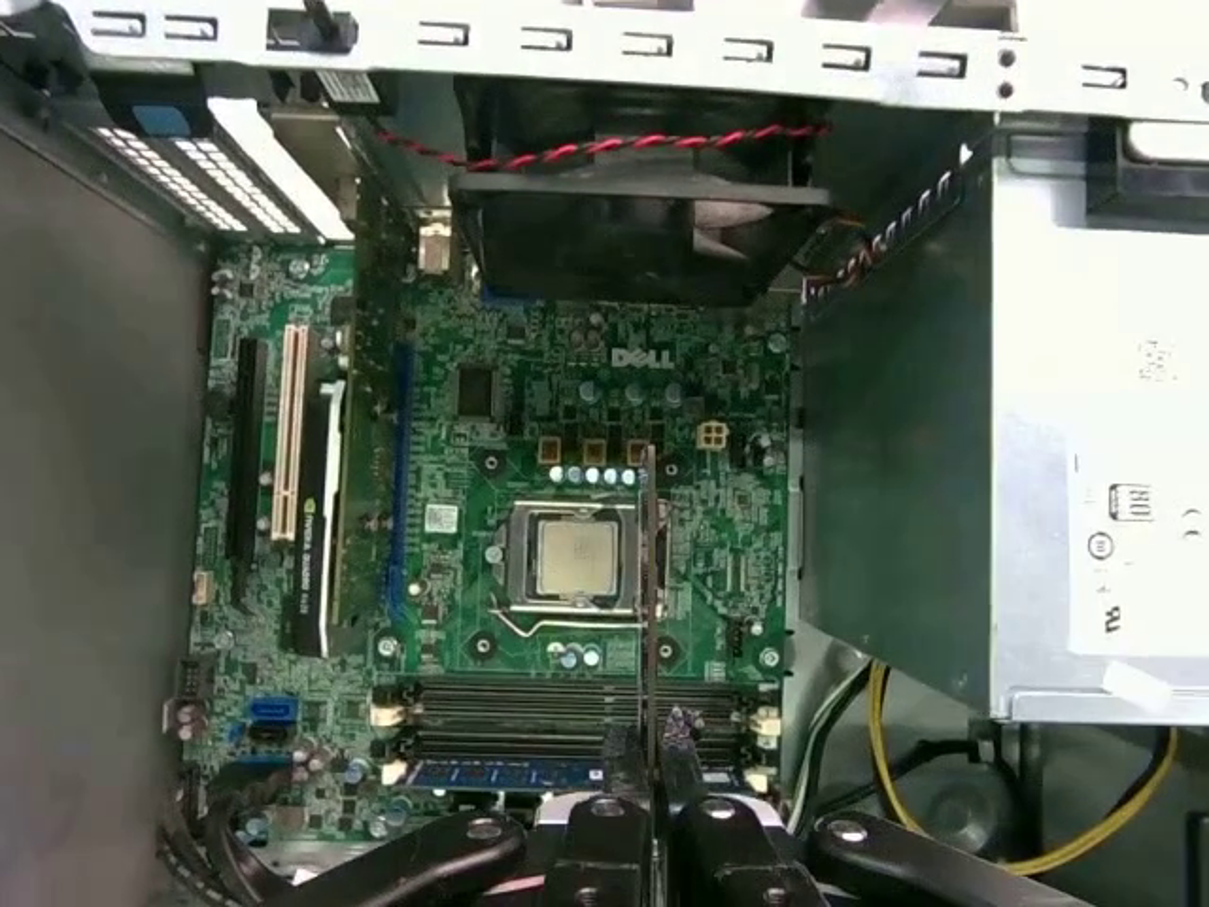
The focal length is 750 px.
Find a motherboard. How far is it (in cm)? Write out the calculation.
Position in the image: (429, 548)
Edge pixels: (200, 514), (785, 538)
Size in the image = sqrt((785 - 200)^2 + (538 - 514)^2) = 585 px
Actual size: about 24.3 cm
Depth = focal length * actual size / size in the image = 750 * 24.3 / 585 = 31.2 cm
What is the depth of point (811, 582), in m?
0.309
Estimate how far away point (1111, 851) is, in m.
0.261
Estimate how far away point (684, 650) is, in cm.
31.1
